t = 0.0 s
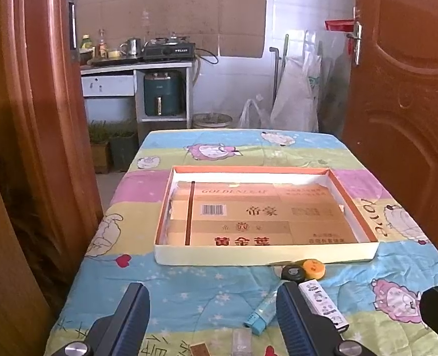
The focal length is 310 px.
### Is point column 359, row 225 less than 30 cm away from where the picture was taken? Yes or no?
No.

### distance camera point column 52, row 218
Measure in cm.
Point column 52, row 218 appears at a camera distance of 33.4 cm.

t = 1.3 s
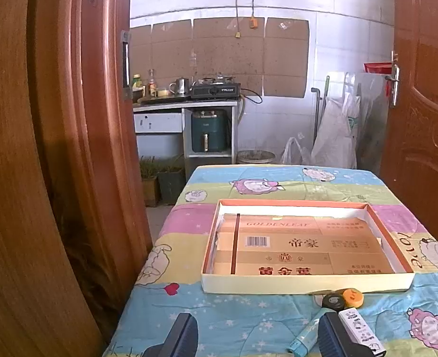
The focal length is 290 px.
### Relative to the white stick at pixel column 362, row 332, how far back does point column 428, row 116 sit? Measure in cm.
The range offset of point column 428, row 116 beyond the white stick at pixel column 362, row 332 is 55.9 cm.

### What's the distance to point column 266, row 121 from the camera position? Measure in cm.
The camera sees point column 266, row 121 at a depth of 227.8 cm.

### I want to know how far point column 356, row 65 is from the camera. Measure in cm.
The distance between the lens and point column 356, row 65 is 208.2 cm.

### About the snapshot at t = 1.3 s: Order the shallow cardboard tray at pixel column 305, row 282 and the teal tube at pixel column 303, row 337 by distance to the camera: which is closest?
Comparing the shallow cardboard tray at pixel column 305, row 282 and the teal tube at pixel column 303, row 337, the smaller distance from the camera belongs to the teal tube.

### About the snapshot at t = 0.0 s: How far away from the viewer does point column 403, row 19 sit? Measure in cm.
The depth of point column 403, row 19 is 76.6 cm.

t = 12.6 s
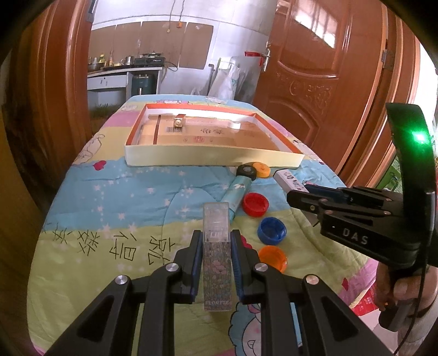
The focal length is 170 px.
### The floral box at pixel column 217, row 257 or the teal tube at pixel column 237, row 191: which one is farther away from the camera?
Comparing the teal tube at pixel column 237, row 191 and the floral box at pixel column 217, row 257, the more distant object is the teal tube.

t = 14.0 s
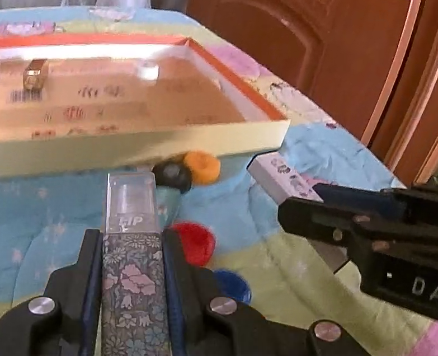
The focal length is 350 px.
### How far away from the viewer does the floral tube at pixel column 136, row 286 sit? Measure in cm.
In camera coordinates, the floral tube at pixel column 136, row 286 has a depth of 10.1 cm.

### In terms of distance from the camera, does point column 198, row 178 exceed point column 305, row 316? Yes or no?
Yes.

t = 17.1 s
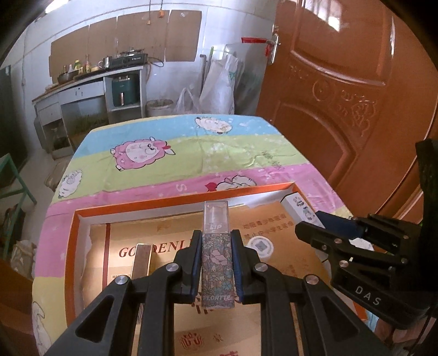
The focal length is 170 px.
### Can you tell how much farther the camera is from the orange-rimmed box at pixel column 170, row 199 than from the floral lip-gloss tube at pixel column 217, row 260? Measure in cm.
Seen from the camera, the orange-rimmed box at pixel column 170, row 199 lies further off than the floral lip-gloss tube at pixel column 217, row 260 by about 8.2 cm.

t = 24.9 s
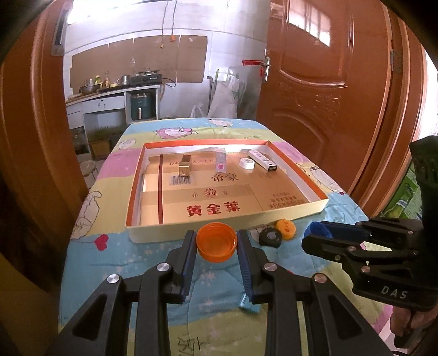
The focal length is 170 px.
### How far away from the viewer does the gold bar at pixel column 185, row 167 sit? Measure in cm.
The gold bar at pixel column 185, row 167 appears at a camera distance of 27.6 cm.

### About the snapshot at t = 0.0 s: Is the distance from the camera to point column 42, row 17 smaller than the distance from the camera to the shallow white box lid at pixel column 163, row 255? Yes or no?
Yes.

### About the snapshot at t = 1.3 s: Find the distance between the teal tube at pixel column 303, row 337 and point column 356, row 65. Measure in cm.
distance from the teal tube at pixel column 303, row 337 to point column 356, row 65 is roughly 235.6 cm

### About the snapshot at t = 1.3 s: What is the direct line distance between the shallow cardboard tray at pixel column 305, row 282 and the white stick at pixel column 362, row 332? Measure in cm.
distance from the shallow cardboard tray at pixel column 305, row 282 to the white stick at pixel column 362, row 332 is roughly 10.1 cm

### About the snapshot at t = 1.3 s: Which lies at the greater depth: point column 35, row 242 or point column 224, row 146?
Checking point column 35, row 242 against point column 224, row 146, the farther from the camera turns out to be point column 224, row 146.

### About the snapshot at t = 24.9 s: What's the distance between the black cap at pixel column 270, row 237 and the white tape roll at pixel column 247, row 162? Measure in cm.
Measured point to point, the black cap at pixel column 270, row 237 and the white tape roll at pixel column 247, row 162 are 17.2 cm apart.

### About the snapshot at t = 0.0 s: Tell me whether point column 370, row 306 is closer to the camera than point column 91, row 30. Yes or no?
Yes.

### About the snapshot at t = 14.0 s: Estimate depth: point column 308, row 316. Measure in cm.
From the look of it, point column 308, row 316 is 19.4 cm from the camera.

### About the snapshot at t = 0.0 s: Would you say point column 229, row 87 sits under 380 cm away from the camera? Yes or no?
Yes.

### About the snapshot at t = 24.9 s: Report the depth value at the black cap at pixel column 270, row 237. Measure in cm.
From the lens, the black cap at pixel column 270, row 237 is about 19.6 cm away.

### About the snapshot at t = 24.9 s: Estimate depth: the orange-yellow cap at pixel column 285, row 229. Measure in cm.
The z-distance from the camera to the orange-yellow cap at pixel column 285, row 229 is 20.9 cm.

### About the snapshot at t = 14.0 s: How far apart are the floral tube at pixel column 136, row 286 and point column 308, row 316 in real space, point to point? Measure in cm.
Measured in 3D, the distance from the floral tube at pixel column 136, row 286 to point column 308, row 316 is 13.3 cm.

